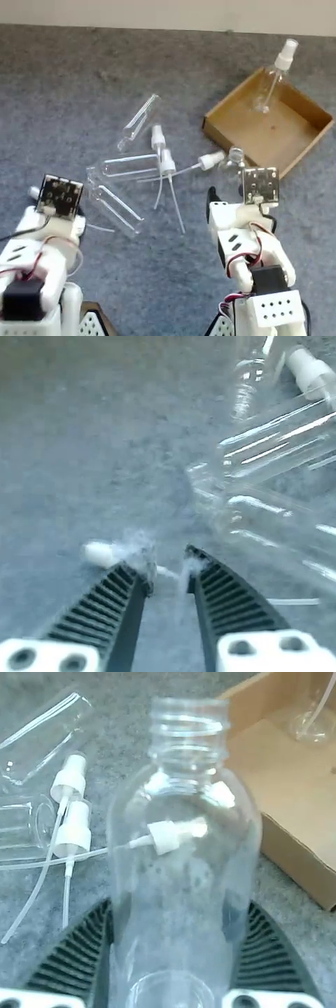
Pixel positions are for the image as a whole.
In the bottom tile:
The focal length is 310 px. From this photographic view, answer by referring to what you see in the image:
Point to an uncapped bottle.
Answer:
[182, 847]

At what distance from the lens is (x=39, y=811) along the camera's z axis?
242mm

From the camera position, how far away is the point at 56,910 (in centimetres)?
19.8

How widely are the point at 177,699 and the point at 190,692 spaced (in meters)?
0.016

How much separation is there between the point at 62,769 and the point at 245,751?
0.476 feet

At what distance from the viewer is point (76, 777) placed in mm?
235

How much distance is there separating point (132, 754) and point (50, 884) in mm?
128

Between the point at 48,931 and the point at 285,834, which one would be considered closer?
the point at 285,834

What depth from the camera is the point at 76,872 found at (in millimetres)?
212

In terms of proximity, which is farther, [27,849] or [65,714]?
[65,714]

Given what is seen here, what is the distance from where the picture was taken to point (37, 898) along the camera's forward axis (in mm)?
204

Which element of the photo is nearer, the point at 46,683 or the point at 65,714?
the point at 65,714

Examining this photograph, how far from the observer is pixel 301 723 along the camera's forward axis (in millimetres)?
268

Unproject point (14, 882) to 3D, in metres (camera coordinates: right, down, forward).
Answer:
(-0.103, 0.029, 0.211)

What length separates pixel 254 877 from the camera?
0.645ft

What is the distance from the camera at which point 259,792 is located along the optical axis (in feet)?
0.766

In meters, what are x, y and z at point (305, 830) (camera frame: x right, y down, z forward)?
(0.093, -0.007, 0.214)

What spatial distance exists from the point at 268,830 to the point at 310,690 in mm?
178
